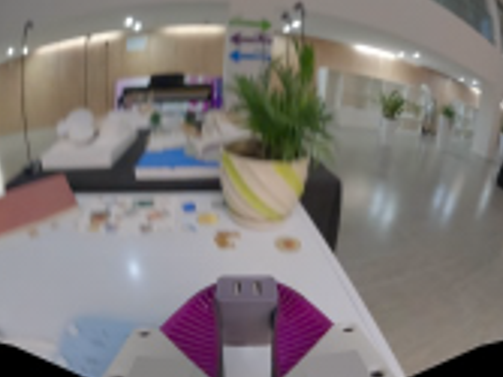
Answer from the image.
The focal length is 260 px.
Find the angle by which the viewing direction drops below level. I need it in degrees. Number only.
24
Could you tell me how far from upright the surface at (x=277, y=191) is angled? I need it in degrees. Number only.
9
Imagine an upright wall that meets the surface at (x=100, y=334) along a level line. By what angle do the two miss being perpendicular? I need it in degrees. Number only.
2
